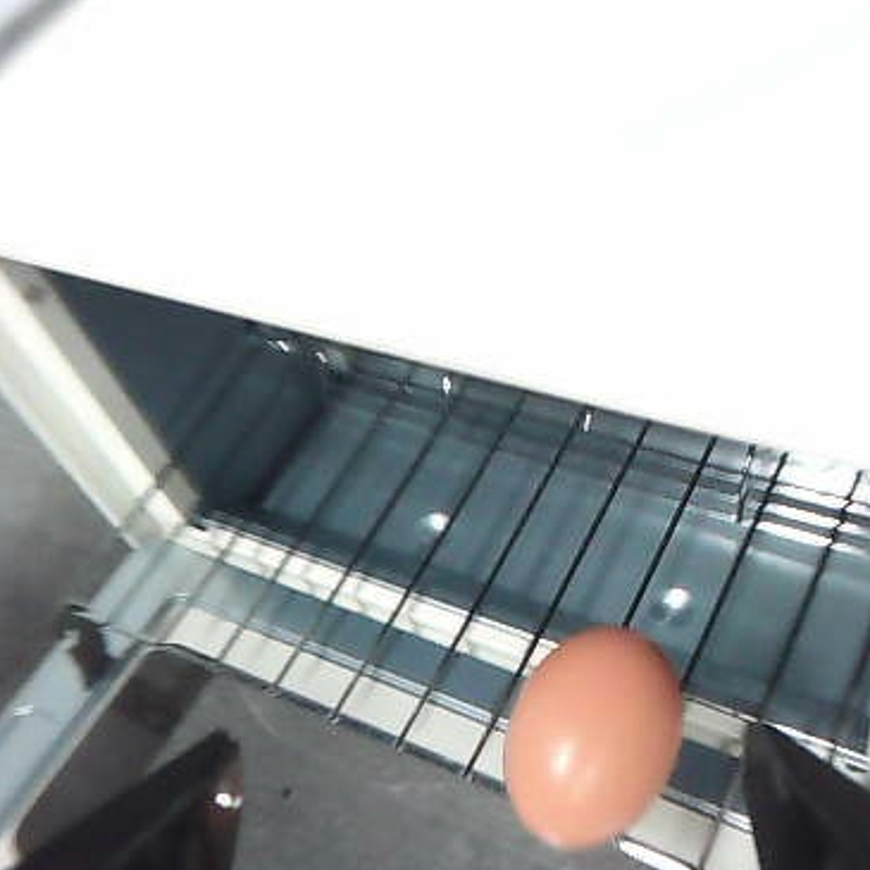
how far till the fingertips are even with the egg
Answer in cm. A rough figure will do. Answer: 11 centimeters more.
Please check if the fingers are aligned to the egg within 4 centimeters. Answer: No.
